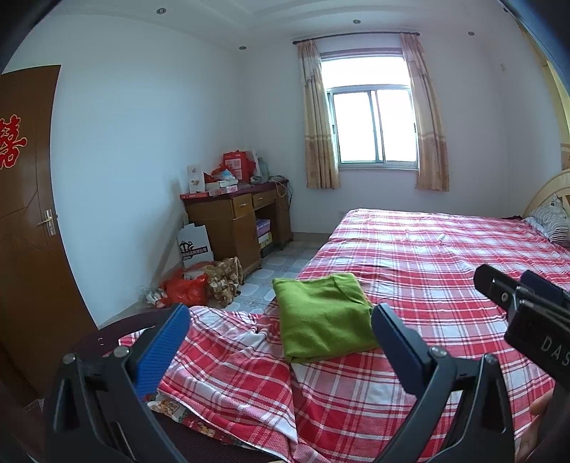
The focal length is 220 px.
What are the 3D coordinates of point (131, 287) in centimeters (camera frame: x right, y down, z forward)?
(-116.5, 35.7, 142.6)

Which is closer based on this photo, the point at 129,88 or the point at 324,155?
the point at 129,88

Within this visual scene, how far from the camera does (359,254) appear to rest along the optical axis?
794 mm

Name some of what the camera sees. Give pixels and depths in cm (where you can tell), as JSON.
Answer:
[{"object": "window", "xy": [374, 128]}, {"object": "green garment", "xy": [322, 316], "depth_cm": 44.6}, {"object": "wooden desk", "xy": [236, 217], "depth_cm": 172.9}, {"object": "brown door", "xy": [28, 221]}]

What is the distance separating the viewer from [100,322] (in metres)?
1.139

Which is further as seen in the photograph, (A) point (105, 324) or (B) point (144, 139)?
(B) point (144, 139)

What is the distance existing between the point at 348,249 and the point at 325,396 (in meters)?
0.646

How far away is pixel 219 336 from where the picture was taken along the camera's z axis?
1.437 ft

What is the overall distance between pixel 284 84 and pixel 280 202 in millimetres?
1535

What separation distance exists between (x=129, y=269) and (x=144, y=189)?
2.133 ft

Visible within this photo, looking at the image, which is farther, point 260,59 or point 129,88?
point 260,59

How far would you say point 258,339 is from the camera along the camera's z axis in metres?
0.419

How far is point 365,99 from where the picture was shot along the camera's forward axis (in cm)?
196.1

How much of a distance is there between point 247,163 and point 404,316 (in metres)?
2.272

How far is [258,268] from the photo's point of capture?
2.096m

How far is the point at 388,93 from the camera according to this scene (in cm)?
181.7

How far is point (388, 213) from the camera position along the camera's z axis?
1.405 m

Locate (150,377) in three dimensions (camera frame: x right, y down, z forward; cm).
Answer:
(-5.6, 5.9, 7.0)
